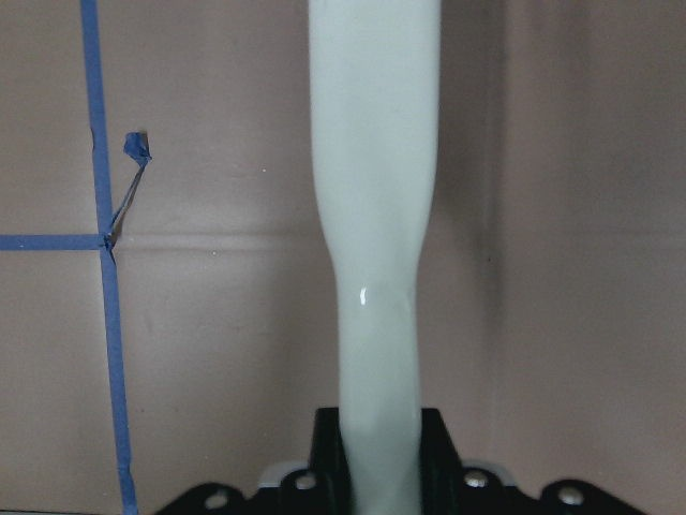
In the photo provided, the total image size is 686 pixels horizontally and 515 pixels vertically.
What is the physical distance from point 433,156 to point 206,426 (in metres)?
0.26

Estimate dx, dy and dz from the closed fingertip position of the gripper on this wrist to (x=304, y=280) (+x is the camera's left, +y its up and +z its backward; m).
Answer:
(0.038, 0.044, -0.155)

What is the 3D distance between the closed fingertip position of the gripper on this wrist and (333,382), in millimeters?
167

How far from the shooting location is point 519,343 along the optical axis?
1.032ft

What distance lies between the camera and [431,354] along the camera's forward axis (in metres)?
0.32

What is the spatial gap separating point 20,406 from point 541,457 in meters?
0.35

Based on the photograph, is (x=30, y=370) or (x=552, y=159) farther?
(x=30, y=370)

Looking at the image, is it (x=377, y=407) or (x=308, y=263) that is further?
(x=308, y=263)

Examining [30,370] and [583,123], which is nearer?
[583,123]

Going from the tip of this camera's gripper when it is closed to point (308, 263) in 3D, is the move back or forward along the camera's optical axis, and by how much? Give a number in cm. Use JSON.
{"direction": "forward", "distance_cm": 15.3}

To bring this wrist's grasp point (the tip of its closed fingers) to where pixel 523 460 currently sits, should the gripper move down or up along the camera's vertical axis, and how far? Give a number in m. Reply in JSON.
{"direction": "down", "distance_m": 0.075}

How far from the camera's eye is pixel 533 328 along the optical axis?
12.31 inches

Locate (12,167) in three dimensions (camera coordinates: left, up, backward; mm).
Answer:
(211, 58, -314)

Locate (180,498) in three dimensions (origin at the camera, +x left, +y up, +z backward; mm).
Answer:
(35, -51, -107)

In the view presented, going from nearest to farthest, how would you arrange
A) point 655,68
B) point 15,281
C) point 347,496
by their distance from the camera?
point 347,496 → point 655,68 → point 15,281

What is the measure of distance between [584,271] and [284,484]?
25.5 centimetres

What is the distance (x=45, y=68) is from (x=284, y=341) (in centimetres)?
22.4

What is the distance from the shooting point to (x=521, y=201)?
301 millimetres

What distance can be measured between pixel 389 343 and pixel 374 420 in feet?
0.07

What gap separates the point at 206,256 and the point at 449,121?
0.564 ft

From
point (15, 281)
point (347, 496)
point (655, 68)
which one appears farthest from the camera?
point (15, 281)

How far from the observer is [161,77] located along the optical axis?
11.87 inches

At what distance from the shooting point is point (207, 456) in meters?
0.34

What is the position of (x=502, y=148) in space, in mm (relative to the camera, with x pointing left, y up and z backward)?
(-94, 66, -297)

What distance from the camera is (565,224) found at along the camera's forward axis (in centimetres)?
30.2

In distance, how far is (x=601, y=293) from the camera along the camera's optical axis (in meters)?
0.31

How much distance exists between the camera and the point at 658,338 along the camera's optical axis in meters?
0.31
